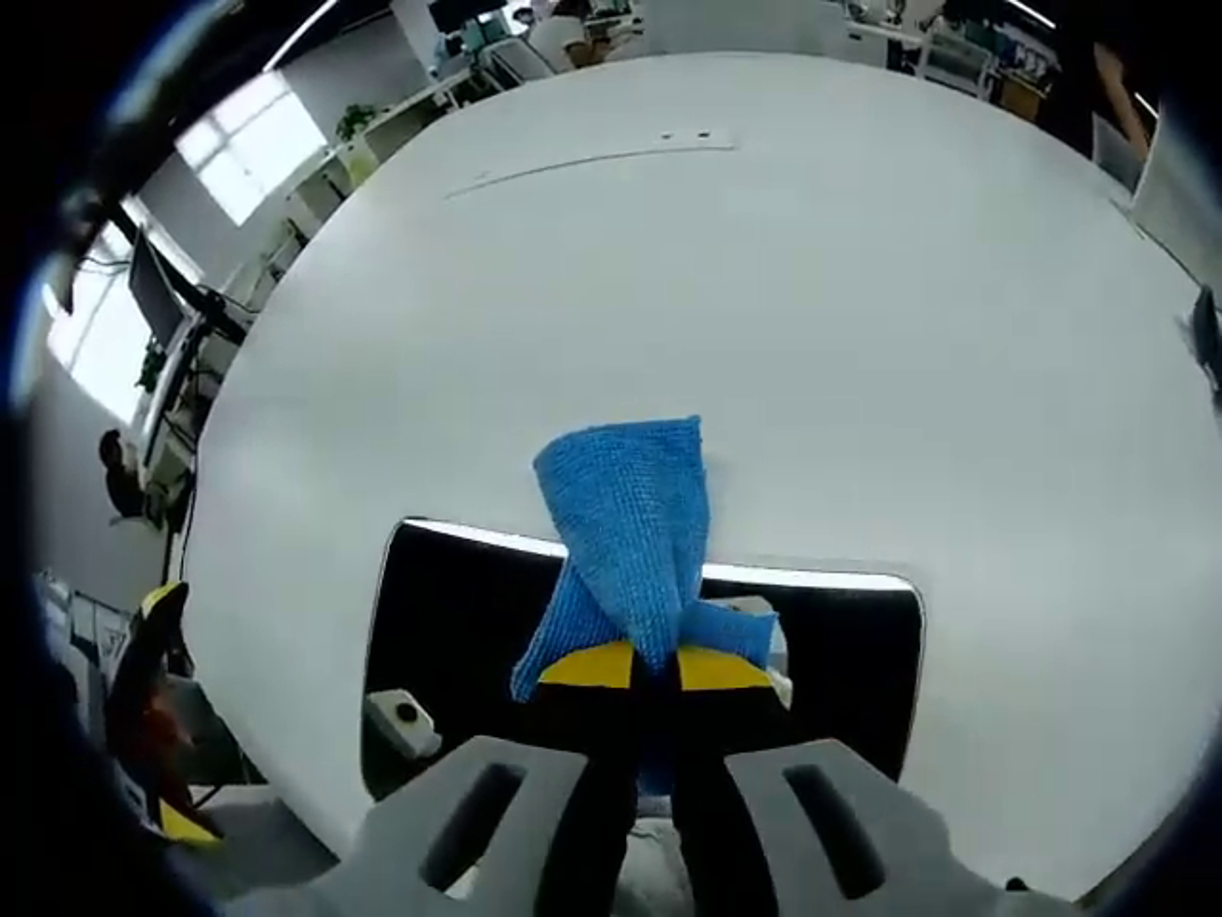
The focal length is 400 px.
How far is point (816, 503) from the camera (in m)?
0.138
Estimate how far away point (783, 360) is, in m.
0.164
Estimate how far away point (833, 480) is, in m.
0.140
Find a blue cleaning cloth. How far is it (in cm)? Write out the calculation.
Position in the image: (621, 486)
Opposite edges: (612, 427), (644, 660)
Size in pixels = √((644 − 612)² + (660 − 427)²) = 235 px
Actual size ≈ 6.7 cm
Depth = focal length × actual size / size in pixels = 400 × 6.7 / 235 = 11.4 cm
